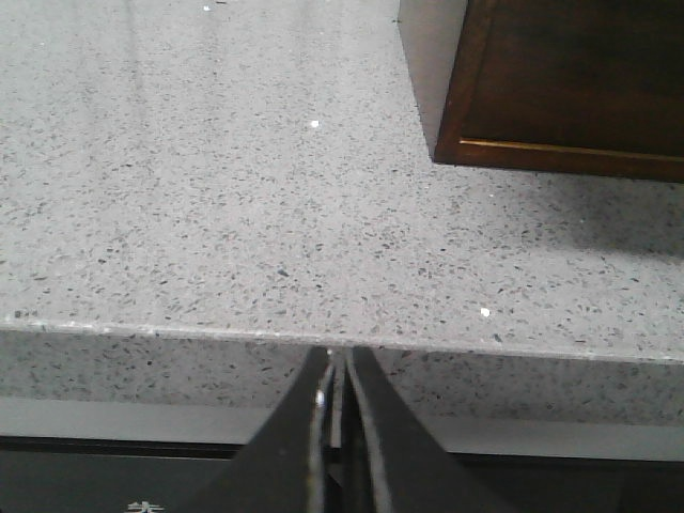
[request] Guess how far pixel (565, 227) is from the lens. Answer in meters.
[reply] It's about 0.238 m away.
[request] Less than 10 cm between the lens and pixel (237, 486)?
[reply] Yes
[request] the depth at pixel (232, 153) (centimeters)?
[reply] Around 26.6 cm.
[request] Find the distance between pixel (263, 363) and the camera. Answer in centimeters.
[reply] 18.1 cm or so.
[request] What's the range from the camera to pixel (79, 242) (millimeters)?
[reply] Estimated at 205 mm.
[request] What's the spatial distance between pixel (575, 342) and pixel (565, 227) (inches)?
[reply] Straight line: 2.8 in.
